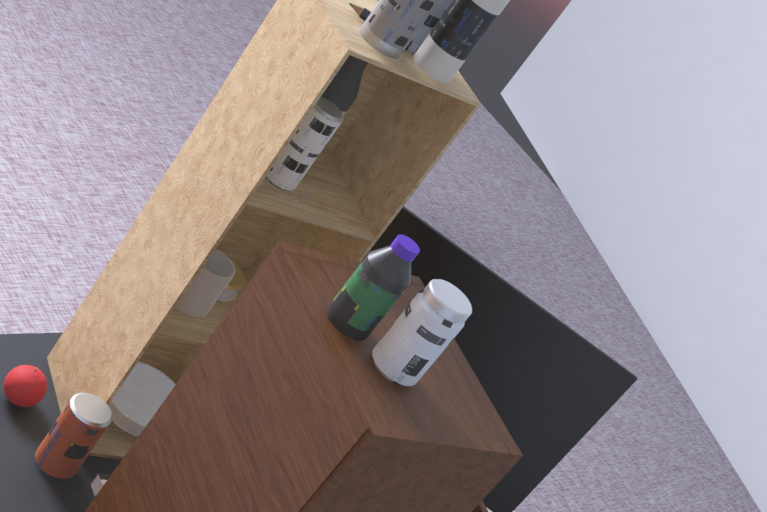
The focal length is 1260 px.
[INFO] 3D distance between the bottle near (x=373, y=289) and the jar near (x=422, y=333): 0.07 m
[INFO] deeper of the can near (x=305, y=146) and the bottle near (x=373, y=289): the can
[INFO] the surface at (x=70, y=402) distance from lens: 1.80 m
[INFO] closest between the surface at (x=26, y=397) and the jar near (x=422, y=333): the jar near (x=422, y=333)
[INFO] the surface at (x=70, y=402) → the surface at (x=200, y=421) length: 0.34 m
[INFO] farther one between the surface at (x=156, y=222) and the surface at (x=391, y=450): the surface at (x=156, y=222)
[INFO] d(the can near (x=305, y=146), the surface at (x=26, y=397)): 0.58 m
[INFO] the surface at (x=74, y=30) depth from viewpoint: 4.88 m
